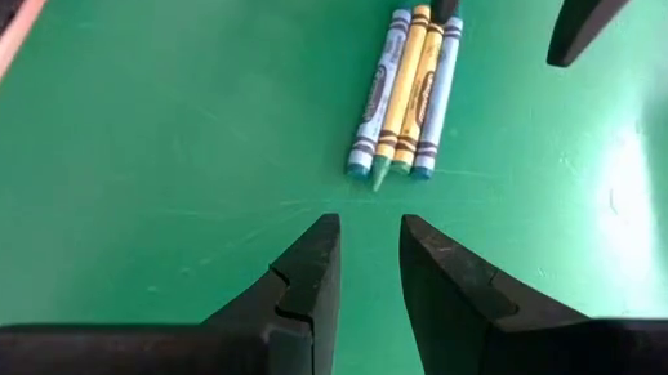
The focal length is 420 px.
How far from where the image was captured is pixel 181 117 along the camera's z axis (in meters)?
0.152

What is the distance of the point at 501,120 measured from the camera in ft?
0.645

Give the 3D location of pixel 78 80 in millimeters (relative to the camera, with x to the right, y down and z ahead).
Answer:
(-89, -37, 144)

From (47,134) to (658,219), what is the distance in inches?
10.88

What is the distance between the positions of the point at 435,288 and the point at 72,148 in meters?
0.126

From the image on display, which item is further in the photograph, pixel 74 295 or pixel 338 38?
pixel 338 38

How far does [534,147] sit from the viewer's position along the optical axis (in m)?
0.199

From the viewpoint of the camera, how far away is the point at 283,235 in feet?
0.509

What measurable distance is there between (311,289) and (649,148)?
23.7 centimetres

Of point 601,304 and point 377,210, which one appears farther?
point 601,304

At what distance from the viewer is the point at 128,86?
14.9cm

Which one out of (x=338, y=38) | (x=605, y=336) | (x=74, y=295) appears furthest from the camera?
(x=338, y=38)

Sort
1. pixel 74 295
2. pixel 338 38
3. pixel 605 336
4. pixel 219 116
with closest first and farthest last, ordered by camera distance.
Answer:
pixel 605 336, pixel 74 295, pixel 219 116, pixel 338 38

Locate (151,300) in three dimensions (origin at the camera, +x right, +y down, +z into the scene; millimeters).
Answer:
(-59, 37, 138)

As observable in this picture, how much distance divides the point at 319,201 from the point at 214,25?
0.265ft

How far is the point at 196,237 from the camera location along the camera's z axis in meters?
0.146

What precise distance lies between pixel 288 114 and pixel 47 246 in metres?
0.092

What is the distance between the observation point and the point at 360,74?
17.8cm

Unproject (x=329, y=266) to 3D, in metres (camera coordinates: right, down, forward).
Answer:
(-0.001, 0.014, 0.078)

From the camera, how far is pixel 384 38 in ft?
0.608

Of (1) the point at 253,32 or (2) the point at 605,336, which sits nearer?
(2) the point at 605,336

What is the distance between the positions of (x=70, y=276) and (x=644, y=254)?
249 mm

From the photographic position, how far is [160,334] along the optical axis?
0.118ft
